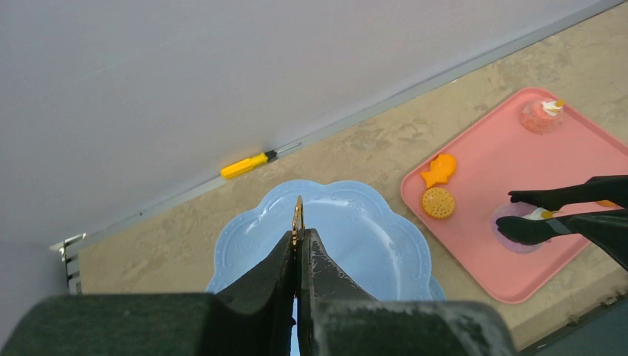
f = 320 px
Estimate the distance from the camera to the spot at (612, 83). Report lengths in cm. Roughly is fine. 51
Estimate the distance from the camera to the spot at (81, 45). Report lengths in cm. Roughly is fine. 30
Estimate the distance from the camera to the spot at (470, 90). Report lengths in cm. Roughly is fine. 54
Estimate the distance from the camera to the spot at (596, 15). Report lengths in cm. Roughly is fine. 58
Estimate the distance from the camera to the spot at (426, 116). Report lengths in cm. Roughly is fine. 53
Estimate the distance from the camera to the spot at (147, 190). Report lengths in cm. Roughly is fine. 51
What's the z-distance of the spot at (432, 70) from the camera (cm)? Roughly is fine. 56
